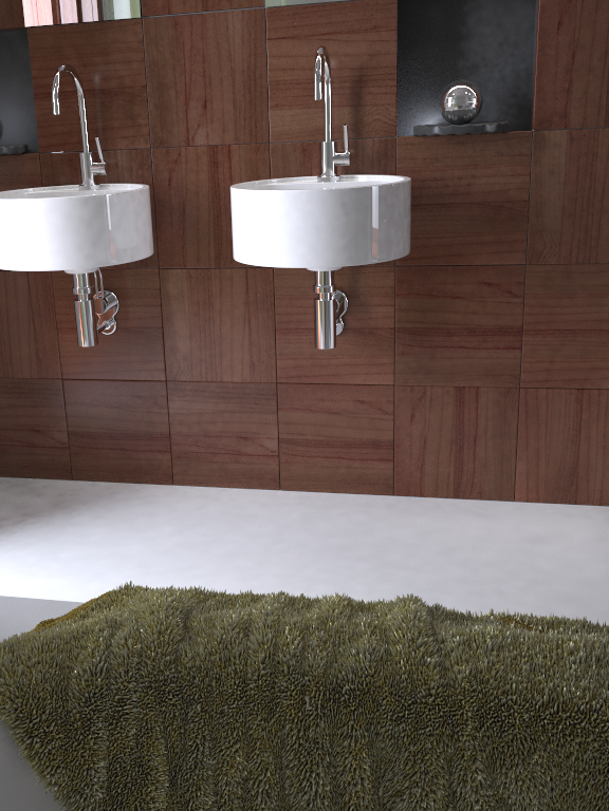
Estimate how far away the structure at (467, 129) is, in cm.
225.9
